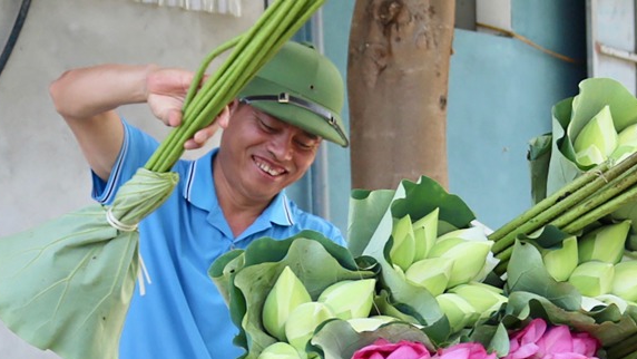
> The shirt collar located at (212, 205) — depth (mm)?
roughly 3304 mm
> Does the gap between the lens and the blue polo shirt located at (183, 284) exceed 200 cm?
yep
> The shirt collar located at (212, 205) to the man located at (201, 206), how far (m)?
roughly 0.02 m
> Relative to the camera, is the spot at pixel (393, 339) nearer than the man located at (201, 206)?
yep
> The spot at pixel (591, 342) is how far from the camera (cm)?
roughly 238 cm
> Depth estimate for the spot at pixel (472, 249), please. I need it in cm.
roughly 236 cm
